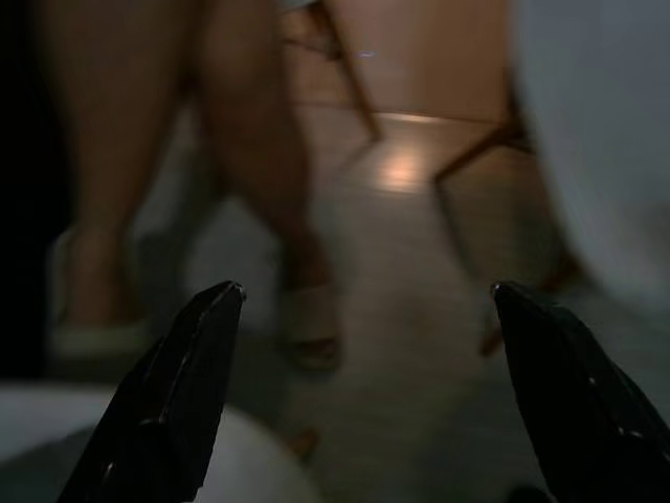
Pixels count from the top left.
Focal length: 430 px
Input: Need to know if pixel 445,127 is further from the camera than pixel 202,60.
Output: yes
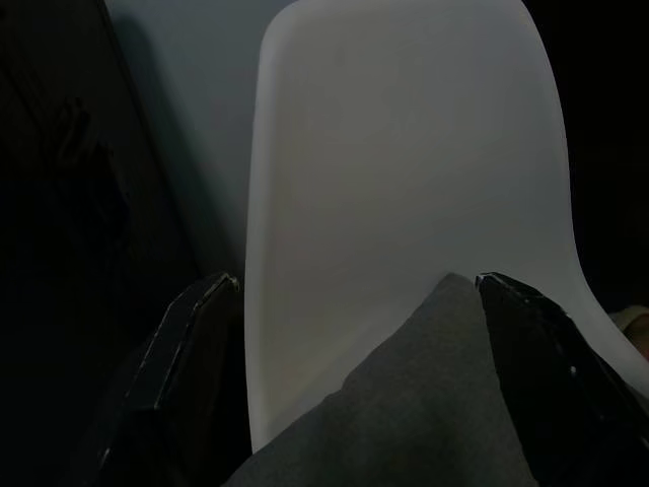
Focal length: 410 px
Input: Need to know if pixel 363,306 is further from the camera than pixel 466,78.
Output: yes
